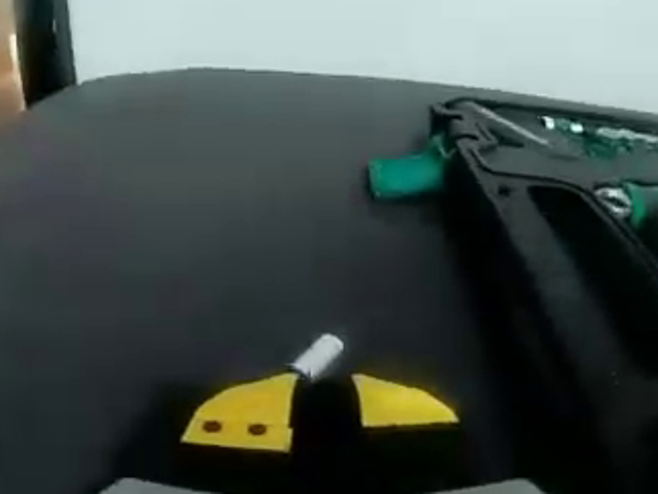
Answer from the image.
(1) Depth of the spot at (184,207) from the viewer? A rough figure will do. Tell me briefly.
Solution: Looks like 210 mm.
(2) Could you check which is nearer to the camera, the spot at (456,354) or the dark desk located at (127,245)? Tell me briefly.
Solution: Looks like the spot at (456,354).
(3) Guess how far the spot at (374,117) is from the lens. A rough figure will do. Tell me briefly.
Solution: The camera is 337 mm from the spot at (374,117).
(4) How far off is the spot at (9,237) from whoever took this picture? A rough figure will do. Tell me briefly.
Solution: Maybe 175 mm.
